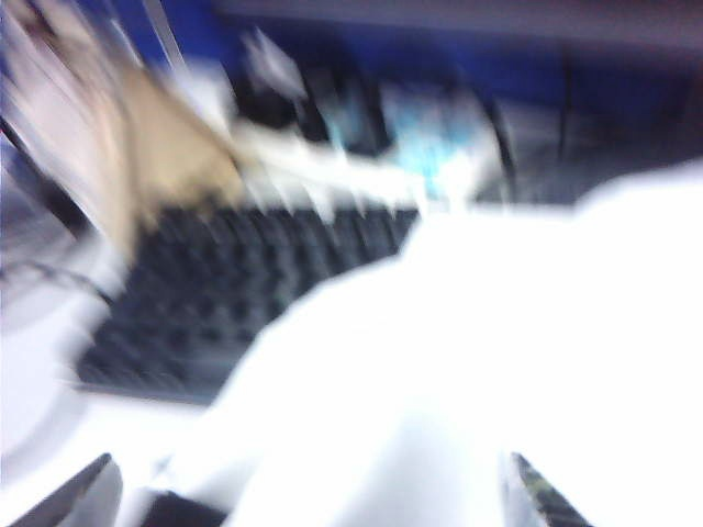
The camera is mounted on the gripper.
Forward distance along the gripper's pointing direction, fingertips to the pale bag fabric @ <527, 363>? Give it in centimetres. Digits only.
Answer:
6.4
Which side would I find the pale bag fabric @ <527, 363> on relative to my fingers, left or right?
Answer:
right
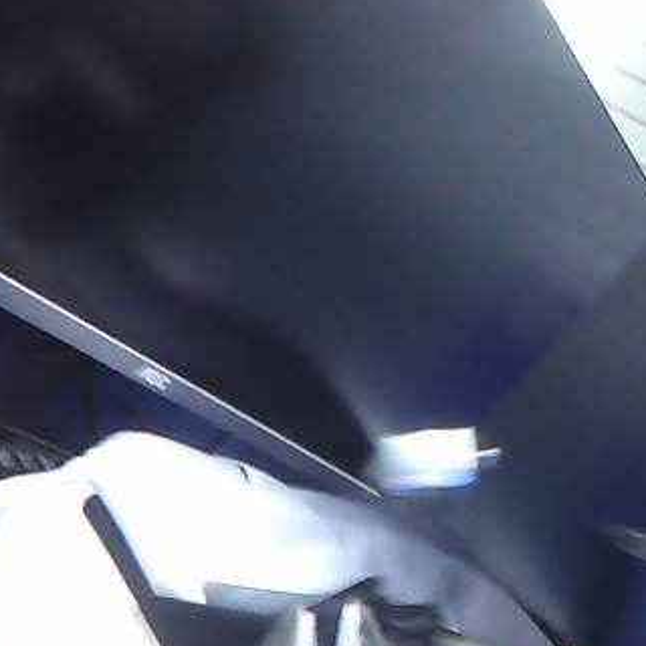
Forward distance along the gripper's pointing direction, fingertips to the dark monitor @ <200, 69>? Give it in centimetres. Digits only.
Answer:
42.6
Which side would I find the dark monitor @ <200, 69> on relative to my fingers, left or right?
Answer:
left
